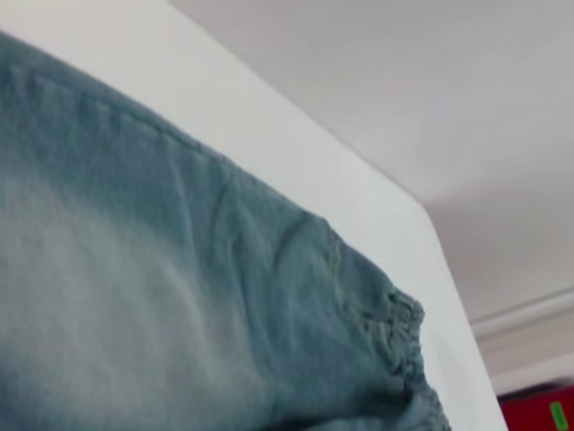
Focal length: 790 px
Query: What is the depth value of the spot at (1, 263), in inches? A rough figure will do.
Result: 10 in
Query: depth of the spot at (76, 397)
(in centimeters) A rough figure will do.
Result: 27 cm
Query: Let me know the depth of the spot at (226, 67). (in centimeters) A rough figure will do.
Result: 54 cm
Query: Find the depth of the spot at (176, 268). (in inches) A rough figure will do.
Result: 14 in
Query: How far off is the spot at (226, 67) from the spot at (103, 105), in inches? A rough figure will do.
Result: 8 in
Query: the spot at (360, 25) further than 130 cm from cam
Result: no
